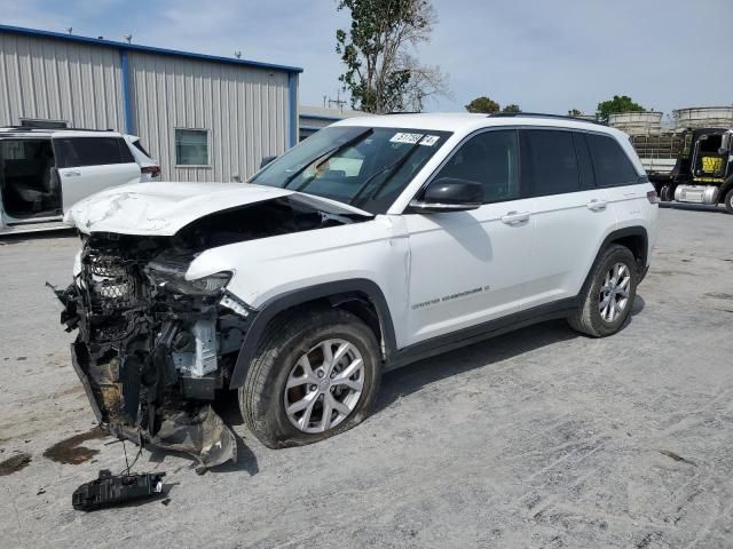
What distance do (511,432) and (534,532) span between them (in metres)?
0.96

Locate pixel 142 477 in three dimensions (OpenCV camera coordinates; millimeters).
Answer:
(-1074, 975, 2887)

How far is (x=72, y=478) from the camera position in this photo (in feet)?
10.00

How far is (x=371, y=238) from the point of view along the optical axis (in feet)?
11.4

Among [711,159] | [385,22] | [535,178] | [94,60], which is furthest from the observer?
[385,22]

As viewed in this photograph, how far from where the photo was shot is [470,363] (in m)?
4.77

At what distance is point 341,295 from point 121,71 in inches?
539

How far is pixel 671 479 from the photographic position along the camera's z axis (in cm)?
315

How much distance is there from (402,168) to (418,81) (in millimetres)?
35152

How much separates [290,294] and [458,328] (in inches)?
56.1

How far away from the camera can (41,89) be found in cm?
1359

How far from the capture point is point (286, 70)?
709 inches

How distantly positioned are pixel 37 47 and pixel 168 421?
1338 centimetres

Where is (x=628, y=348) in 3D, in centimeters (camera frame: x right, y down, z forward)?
(228, 64, 524)

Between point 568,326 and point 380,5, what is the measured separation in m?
33.9

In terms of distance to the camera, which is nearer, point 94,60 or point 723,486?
point 723,486

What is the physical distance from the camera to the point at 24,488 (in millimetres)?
2951

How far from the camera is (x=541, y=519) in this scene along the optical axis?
280cm

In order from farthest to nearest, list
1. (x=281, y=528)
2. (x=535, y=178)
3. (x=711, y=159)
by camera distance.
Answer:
(x=711, y=159) > (x=535, y=178) > (x=281, y=528)

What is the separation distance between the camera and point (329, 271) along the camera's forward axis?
3240mm

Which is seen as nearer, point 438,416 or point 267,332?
point 267,332

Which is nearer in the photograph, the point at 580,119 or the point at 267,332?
the point at 267,332

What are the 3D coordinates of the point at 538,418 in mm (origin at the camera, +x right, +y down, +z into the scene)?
(1104, 920, 3854)
